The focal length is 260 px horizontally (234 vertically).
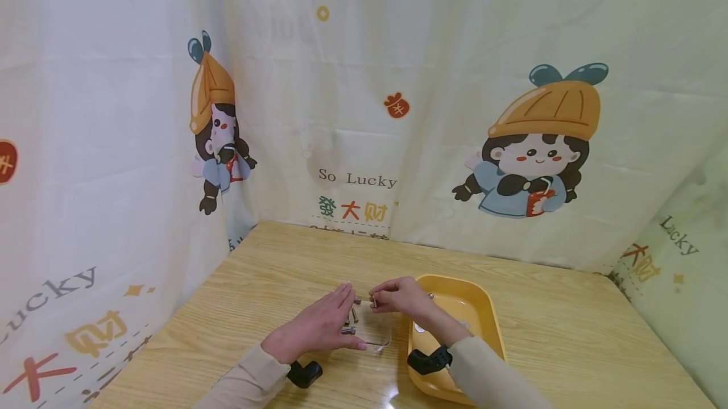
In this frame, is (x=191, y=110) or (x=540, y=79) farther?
(x=540, y=79)

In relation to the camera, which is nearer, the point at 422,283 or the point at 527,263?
the point at 422,283

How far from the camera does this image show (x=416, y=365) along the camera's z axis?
1.236 ft

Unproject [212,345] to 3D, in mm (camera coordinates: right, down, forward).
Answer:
(-277, 285, 477)

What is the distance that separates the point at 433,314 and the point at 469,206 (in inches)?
14.59

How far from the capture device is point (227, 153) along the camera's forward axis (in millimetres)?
636

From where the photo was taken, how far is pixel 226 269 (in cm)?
63.5

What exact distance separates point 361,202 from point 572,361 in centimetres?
57.6

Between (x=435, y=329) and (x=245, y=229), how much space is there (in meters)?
0.628

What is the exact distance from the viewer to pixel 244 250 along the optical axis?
69.9 cm

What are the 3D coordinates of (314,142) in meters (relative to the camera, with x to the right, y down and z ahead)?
(-0.130, -0.175, 0.670)

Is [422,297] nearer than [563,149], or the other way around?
[422,297]

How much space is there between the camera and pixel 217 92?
55.9 centimetres

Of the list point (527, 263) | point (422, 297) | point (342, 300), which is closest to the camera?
point (422, 297)

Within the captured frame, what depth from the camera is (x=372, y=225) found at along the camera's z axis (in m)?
0.769

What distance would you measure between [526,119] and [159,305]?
0.814 meters

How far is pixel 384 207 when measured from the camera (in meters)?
0.739

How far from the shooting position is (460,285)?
1.802ft

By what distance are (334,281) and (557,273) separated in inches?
23.04

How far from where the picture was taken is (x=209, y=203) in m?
0.547

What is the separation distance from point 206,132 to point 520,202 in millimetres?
701

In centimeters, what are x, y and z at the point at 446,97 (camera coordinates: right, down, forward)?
(17.4, -25.4, 56.2)

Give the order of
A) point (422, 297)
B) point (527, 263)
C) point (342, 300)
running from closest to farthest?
point (422, 297) < point (342, 300) < point (527, 263)
